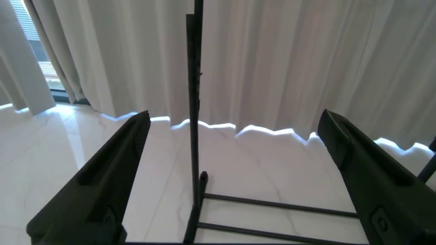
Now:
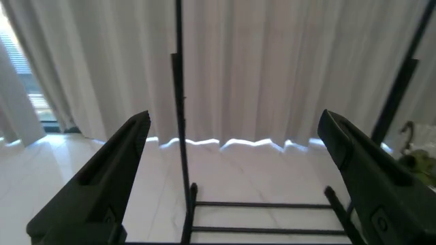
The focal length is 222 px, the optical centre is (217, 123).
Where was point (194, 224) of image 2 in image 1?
[200, 220]
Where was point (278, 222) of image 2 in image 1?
[295, 227]
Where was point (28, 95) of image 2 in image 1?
[38, 62]
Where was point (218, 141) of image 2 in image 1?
[234, 127]
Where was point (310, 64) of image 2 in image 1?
[353, 46]
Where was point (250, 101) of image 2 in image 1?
[275, 84]
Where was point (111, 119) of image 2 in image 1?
[120, 93]
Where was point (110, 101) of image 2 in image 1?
[120, 74]
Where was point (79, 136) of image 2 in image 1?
[88, 108]
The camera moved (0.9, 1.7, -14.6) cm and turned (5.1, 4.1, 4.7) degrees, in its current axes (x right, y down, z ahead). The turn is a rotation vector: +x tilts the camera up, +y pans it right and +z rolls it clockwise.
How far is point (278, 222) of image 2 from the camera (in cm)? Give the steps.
Match in image 1: (295, 227)
Lens distortion: small
With the camera's turn undone = (295, 227) rotated by (-5.1, -4.1, -4.7) degrees = (290, 243)
Parallax in y = 243 − 222 = 21 px
Pixels from centre = 243 − 123 = 120 px
Depth = (focal length × move down − pixels from centre × move ahead) ÷ parallax = (222 × 1.7 − 120 × (-14.6)) ÷ 21 = (377.4 − (-1752)) ÷ 21 = 2129.4 ÷ 21 = 101.4 cm
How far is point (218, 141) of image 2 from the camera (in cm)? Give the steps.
Match in image 1: (234, 127)
Lens distortion: small
With the camera's turn undone = (234, 127) rotated by (-5.1, -4.1, -4.7) degrees = (219, 146)
Parallax in y = 146 − 141 = 5 px, too small to triangulate
Depth ≈ 156.5 cm
